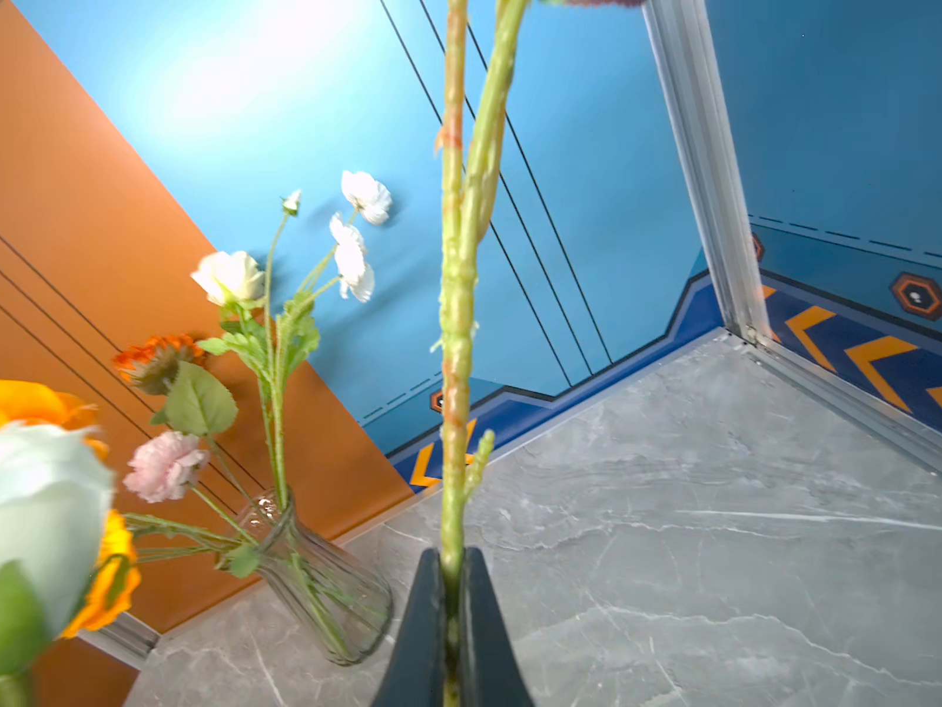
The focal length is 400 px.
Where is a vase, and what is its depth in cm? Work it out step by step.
Location: (334, 592)
Edge pixels: (255, 499), (378, 645)
Apparent span = sqrt((378 - 255)^2 + (645 - 499)^2) = 191 px
True span: about 22.9 cm
Distance = focal length * true span / apparent span = 400 * 22.9 / 191 = 48.0 cm
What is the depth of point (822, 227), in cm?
41.5
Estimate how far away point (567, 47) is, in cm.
45.8
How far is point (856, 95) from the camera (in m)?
0.325
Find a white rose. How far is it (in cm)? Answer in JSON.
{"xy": [232, 281], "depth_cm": 47.1}
